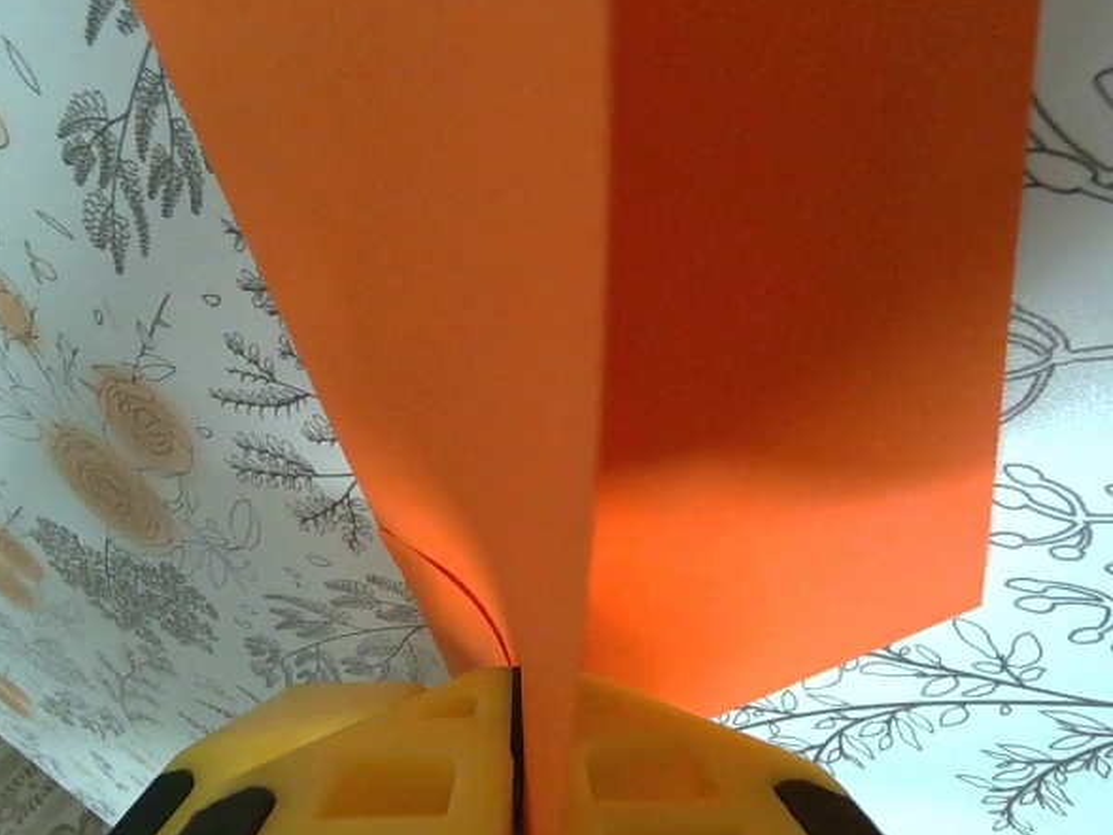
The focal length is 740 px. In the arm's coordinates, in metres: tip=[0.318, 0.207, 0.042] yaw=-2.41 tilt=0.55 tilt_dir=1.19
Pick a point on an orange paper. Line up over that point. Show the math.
Orange paper: pixel (632, 250)
Going straight down, the gripper lands at: (589, 579)
Error right in the picture ≈ 0.000 m
Error up in the picture ≈ 0.050 m
Picture right, in the arm's axes = (cos(yaw), sin(yaw)) = (cos(-2.41), sin(-2.41)) = (-0.744, -0.668)
Picture up, in the arm's axes = (-sin(yaw), cos(yaw)) = (0.668, -0.744)
Move = error right * picture right + error up * picture up = 0.000 * (-0.744, -0.668) + 0.050 * (0.668, -0.744) = (0.033, -0.037) m
Goal = tip + move = (0.318, 0.207) + (0.033, -0.037) = (0.351, 0.170) m
Length of the move = sqrt(0.033^2 + (-0.037)^2) = 0.050 m
Lined up before the move (within 0.02 m)? 0.050 >= 0.02, so no
